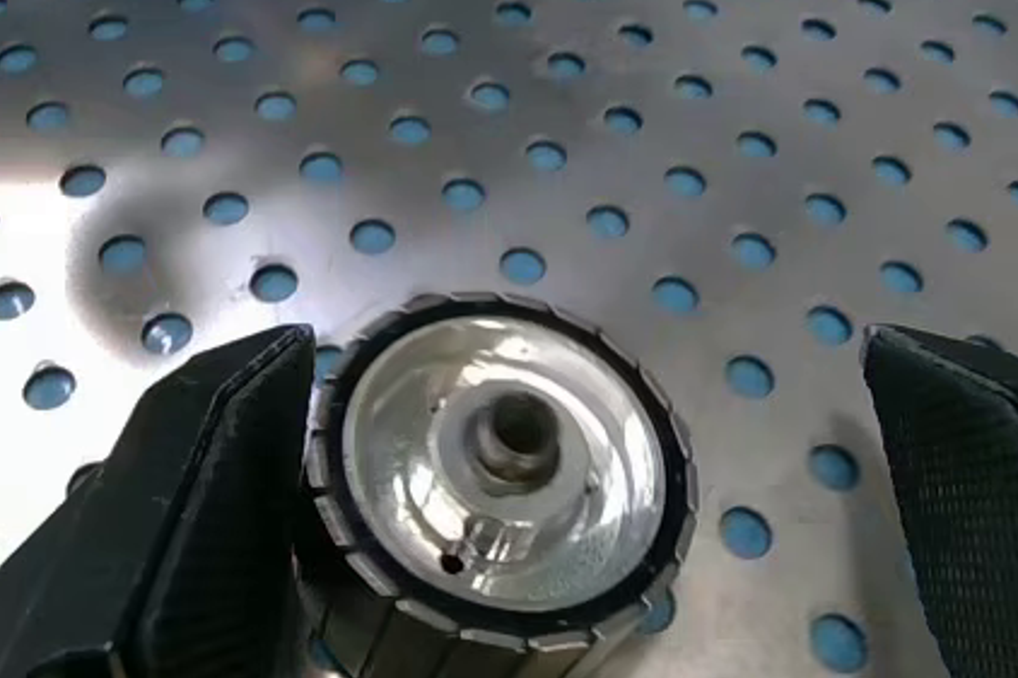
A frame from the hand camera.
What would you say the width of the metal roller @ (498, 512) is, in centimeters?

4.1

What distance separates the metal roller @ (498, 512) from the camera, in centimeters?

8.3

